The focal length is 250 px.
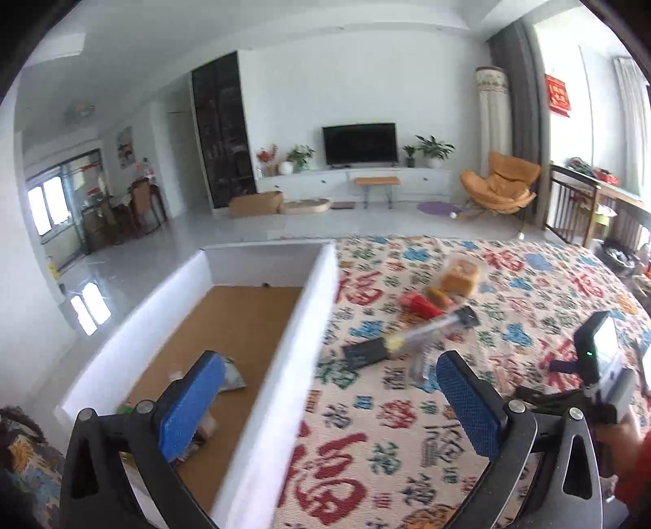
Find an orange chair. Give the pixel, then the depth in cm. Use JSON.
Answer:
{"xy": [500, 187], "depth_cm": 179.7}

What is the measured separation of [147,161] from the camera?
314.5 cm

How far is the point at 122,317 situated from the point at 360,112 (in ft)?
10.328

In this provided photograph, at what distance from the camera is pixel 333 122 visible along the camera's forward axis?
8.383ft

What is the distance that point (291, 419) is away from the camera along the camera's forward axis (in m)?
0.241

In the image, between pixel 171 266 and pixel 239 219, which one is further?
pixel 239 219

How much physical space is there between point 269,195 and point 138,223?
2399 mm

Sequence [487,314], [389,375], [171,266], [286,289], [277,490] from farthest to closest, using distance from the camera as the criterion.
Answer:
[171,266] > [286,289] > [487,314] > [389,375] > [277,490]

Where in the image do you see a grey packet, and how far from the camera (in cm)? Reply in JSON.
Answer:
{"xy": [234, 376], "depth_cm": 32.4}

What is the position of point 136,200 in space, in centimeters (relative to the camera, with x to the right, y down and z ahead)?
(-297.8, -121.6, 289.8)

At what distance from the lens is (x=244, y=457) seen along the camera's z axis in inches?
5.95

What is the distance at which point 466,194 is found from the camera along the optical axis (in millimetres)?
2563

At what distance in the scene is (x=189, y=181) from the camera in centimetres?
376.2

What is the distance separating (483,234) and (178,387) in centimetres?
218.8

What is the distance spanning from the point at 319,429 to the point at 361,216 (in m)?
2.334

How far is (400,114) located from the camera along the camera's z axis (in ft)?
7.721

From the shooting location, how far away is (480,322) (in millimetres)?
374

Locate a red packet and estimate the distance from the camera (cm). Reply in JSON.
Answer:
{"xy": [419, 305], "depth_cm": 40.2}

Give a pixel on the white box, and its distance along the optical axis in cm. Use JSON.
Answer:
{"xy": [284, 366], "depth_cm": 23.3}

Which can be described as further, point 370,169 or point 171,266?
point 370,169

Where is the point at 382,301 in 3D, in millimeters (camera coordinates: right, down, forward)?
(99, 41, 458)
